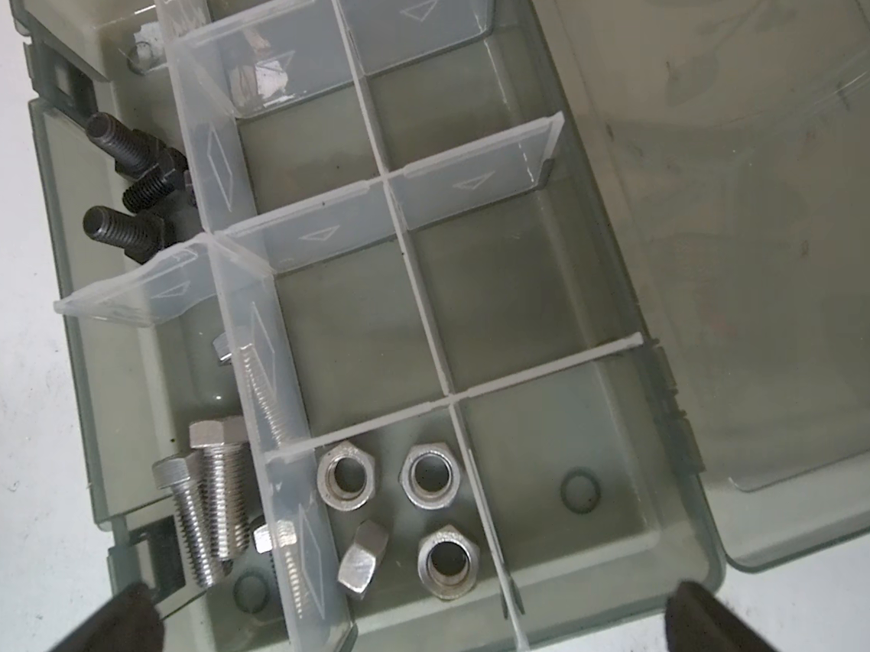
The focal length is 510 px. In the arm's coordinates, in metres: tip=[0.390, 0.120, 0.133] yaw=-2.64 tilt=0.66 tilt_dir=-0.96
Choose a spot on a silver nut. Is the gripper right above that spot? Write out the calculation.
Silver nut: at (443, 566)
Spot straight below the gripper: (431, 513)
Error right in the picture ≈ 0.004 m
Error up in the picture ≈ -0.020 m
Picture right, in the arm's axes = (cos(yaw), sin(yaw)) = (cos(-2.64), sin(-2.64)) = (-0.877, -0.481)
Picture up, in the arm's axes = (-sin(yaw), cos(yaw)) = (0.481, -0.877)
Move = error right × picture right + error up × picture up = 0.004 × (-0.877, -0.481) + (-0.020) × (0.481, -0.877) = (-0.013, 0.016) m
Target = tip + move = (0.390, 0.120) + (-0.013, 0.016) = (0.377, 0.136) m
Length of the move = √((-0.013)² + 0.016²) = 0.021 m
Lined up (within 0.02 m)? 0.021 ≥ 0.02, so no
